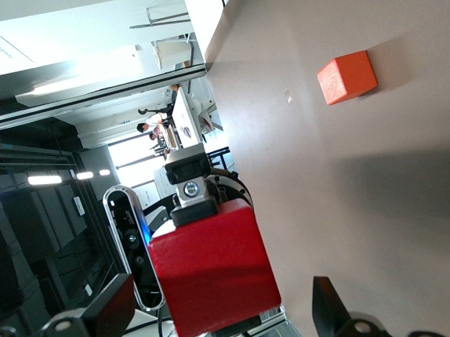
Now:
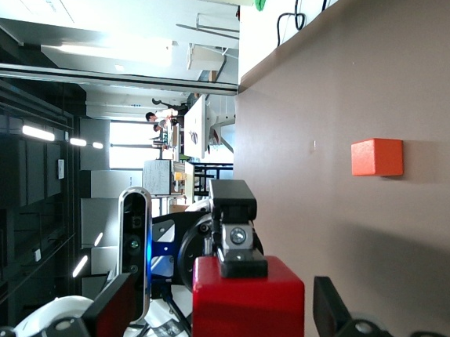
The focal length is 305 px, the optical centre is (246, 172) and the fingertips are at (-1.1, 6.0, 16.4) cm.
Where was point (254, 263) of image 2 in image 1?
[200, 204]
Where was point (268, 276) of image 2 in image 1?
[218, 213]
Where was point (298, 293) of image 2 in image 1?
[248, 218]
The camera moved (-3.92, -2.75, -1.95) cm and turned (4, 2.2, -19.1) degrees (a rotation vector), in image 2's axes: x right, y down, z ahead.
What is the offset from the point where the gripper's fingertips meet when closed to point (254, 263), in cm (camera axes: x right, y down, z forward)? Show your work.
Same point in image 1: (200, 204)
Lens distortion: small
Corrected for the turn = (200, 204) rotated by (-4, -2.2, 19.1) degrees = (176, 207)
Parallax in x = 176 − 254 = -78 px
Pixels from centre = 176 − 246 = -70 px
Depth = (focal length × move right − pixels from centre × move ahead) / parallax = (305 × (-3.92) − (-70) × (-1.95)) / (-78) = (-1195.6 − 136.5) / (-78) = -1332.1 / (-78) = 17.1 cm
Right of the camera = (x − centre x) × depth / focal length = (254 − 246) × 17.1 / 305 = 0.4 cm
Down from the camera = (y − centre y) × depth / focal length = (263 − 172) × 17.1 / 305 = 5.1 cm
Offset = (right, down, depth) − fingertips = (0.4, 5.1, 17.1) − (-1.1, 6.0, 16.4) = (1.5, -0.9, 0.7) cm
Between the fingers? maybe
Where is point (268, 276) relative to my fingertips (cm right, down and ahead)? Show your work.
Same point in image 1: (218, 213)
Lens distortion: small
Corrected for the turn = (218, 213) rotated by (-4, -2.2, 19.1) degrees = (190, 221)
Parallax in x = 190 − 268 = -78 px
Pixels from centre = 190 − 246 = -56 px
Depth = (focal length × move right − pixels from centre × move ahead) / parallax = (305 × (-3.92) − (-56) × (-1.95)) / (-78) = (-1195.6 − 109.2) / (-78) = -1304.8 / (-78) = 16.7 cm
Right of the camera = (x − centre x) × depth / focal length = (268 − 246) × 16.7 / 305 = 1.2 cm
Down from the camera = (y − centre y) × depth / focal length = (276 − 172) × 16.7 / 305 = 5.7 cm
Offset = (right, down, depth) − fingertips = (1.2, 5.7, 16.7) − (-1.1, 6.0, 16.4) = (2.3, -0.3, 0.3) cm
Between the fingers? maybe
